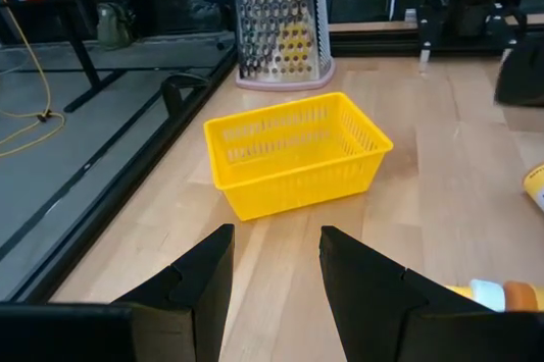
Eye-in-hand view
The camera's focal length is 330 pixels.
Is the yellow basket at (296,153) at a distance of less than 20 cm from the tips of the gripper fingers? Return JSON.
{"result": false}
